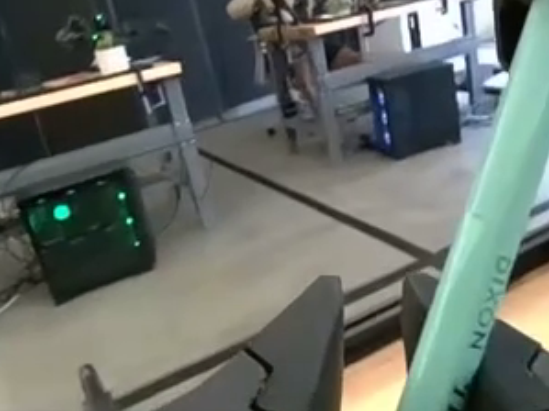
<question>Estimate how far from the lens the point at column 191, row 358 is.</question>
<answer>It's roughly 2.01 meters from the lens.</answer>
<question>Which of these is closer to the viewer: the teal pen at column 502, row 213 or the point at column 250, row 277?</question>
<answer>The teal pen at column 502, row 213 is the nearer one.</answer>
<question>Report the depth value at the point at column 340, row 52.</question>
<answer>About 3.51 meters from the camera.</answer>
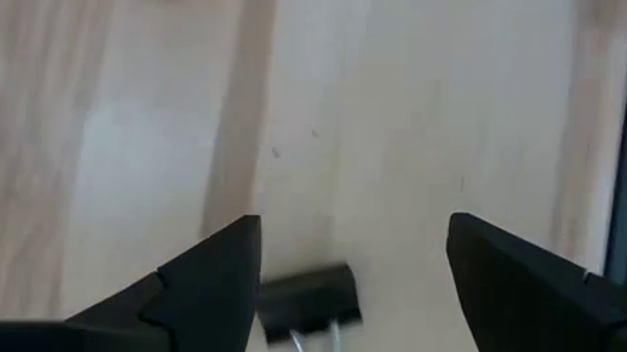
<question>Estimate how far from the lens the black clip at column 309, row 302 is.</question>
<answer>It's roughly 0.15 meters from the lens.</answer>
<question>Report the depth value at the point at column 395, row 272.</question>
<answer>About 0.16 meters from the camera.</answer>
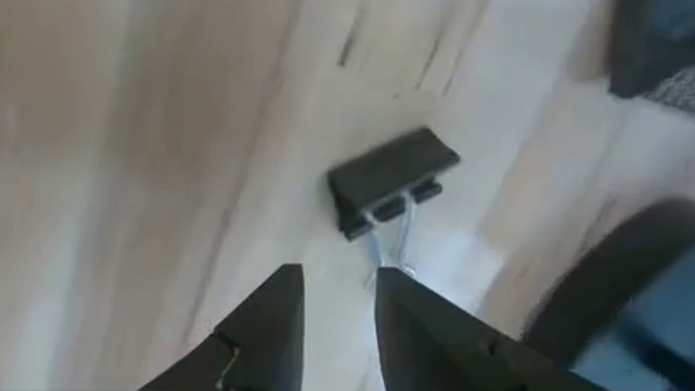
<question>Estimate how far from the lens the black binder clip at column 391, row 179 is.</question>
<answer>It's roughly 0.14 meters from the lens.</answer>
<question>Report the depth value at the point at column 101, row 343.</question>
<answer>About 0.13 meters from the camera.</answer>
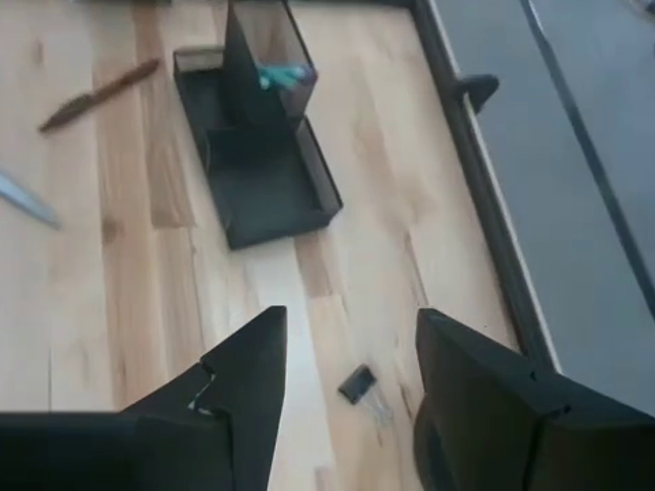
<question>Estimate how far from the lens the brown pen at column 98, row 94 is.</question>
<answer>It's roughly 0.43 meters from the lens.</answer>
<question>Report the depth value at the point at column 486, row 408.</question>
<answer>About 0.07 meters from the camera.</answer>
